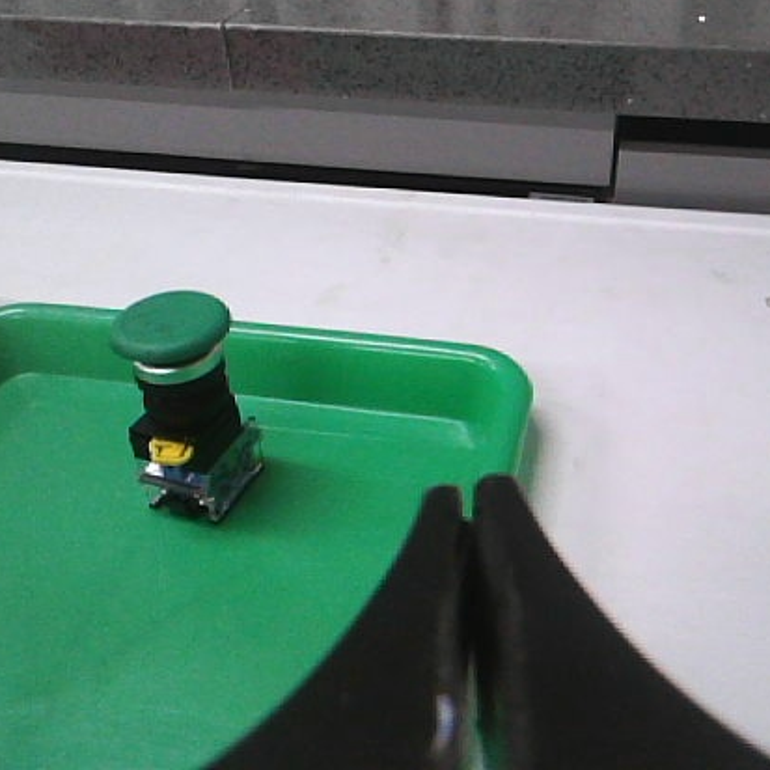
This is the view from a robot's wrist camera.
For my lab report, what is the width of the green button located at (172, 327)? 0.037 m.
